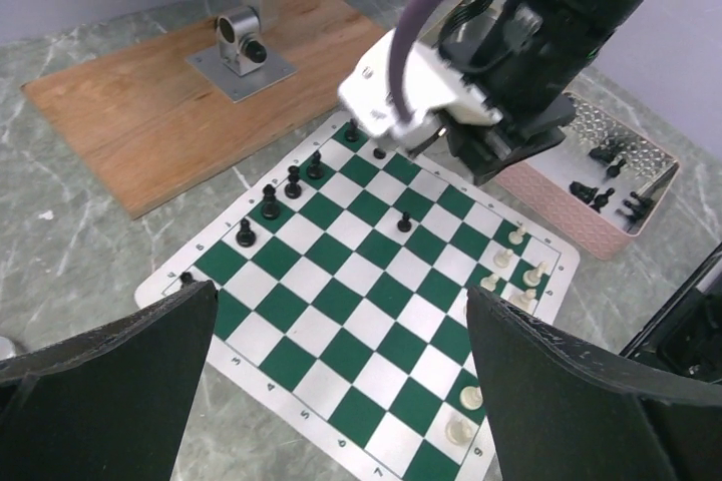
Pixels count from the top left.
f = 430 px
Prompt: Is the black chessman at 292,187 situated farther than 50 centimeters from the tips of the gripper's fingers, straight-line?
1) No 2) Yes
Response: 1

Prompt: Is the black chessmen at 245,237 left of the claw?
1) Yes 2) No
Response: 1

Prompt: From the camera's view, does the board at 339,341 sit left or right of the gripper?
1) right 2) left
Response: 2

